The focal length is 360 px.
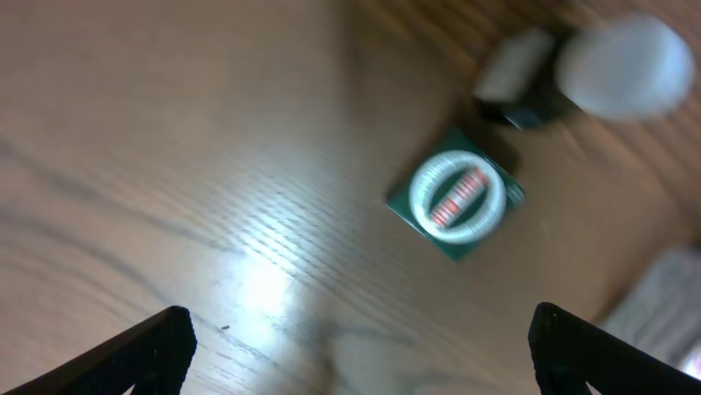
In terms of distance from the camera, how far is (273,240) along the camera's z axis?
0.252 meters

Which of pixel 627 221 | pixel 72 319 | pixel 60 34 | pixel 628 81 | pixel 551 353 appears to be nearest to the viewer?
pixel 551 353

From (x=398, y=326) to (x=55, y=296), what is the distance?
10.21 inches

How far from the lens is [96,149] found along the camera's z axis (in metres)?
0.235

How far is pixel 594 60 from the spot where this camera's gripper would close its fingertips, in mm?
121

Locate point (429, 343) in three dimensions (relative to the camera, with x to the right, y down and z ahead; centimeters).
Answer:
(5.9, 11.3, 27.5)

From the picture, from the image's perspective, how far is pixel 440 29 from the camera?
216mm

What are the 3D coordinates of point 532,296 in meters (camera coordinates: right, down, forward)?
(0.134, 0.074, 0.264)

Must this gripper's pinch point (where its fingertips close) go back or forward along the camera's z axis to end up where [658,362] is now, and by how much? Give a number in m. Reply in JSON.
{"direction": "back", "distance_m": 0.032}

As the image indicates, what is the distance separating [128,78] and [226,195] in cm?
9.5

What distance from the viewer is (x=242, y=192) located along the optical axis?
24.3 centimetres

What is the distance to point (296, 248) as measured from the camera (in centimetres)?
25.4

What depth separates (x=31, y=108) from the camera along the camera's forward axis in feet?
0.747

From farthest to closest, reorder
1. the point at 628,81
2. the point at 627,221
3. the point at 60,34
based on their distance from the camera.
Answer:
the point at 627,221
the point at 60,34
the point at 628,81

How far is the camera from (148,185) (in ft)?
0.792

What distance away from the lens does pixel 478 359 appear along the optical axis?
0.915 ft

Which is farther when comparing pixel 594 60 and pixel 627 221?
pixel 627 221

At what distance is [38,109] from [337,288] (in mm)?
231

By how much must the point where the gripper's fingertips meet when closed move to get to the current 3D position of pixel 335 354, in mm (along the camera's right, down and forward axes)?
(-13, 89, 182)

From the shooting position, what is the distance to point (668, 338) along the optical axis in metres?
0.216

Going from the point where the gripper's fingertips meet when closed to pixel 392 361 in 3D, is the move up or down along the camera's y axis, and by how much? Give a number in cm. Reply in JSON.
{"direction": "down", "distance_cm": 9.5}

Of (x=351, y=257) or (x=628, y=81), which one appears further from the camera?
(x=351, y=257)

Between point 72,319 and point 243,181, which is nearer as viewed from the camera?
point 243,181

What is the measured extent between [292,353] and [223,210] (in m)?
0.125

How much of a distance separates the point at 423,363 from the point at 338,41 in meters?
0.244

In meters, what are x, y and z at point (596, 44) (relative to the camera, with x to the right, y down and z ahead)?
(0.084, -0.053, 0.122)

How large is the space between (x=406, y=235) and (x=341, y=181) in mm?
60
